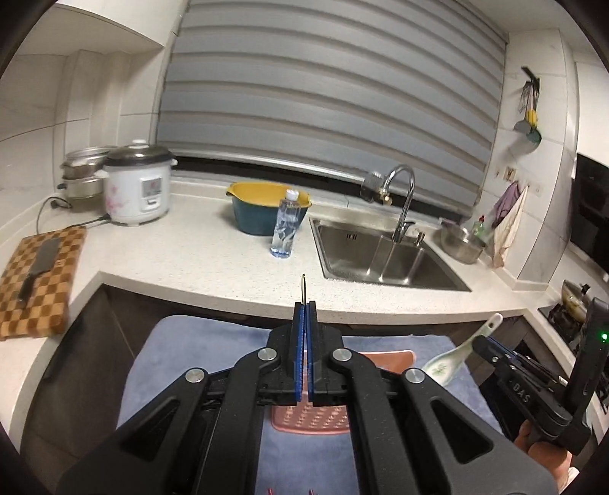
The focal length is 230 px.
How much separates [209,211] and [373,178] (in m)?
0.59

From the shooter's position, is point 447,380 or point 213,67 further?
point 213,67

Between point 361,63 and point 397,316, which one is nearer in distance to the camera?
point 397,316

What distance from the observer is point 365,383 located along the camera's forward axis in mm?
65

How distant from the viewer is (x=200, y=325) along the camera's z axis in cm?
42.5

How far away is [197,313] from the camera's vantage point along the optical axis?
0.46m

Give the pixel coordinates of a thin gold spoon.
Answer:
[303,287]

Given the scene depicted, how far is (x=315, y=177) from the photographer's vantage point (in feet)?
3.29

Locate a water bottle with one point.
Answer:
(284,224)

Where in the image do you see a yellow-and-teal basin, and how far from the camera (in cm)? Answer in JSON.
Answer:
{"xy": [263, 209], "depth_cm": 64.0}

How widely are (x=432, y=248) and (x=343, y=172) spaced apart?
0.53 m

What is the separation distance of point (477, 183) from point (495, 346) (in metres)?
1.26

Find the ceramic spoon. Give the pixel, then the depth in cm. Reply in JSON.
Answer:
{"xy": [453, 358], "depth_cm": 20.7}

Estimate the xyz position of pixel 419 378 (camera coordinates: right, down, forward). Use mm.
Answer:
(39, 45, 65)

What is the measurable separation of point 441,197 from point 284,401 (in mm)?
1259

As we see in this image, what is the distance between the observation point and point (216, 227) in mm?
702

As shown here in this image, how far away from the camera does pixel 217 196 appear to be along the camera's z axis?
0.91 m

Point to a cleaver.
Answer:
(36, 271)

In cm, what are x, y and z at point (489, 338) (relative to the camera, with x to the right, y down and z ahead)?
(19.0, 9.4, 17.1)

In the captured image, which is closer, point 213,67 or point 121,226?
point 121,226

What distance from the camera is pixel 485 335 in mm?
176

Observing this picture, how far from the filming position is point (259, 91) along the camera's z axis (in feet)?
2.52

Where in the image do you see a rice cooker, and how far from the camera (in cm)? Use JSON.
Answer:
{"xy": [137, 182], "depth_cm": 52.0}
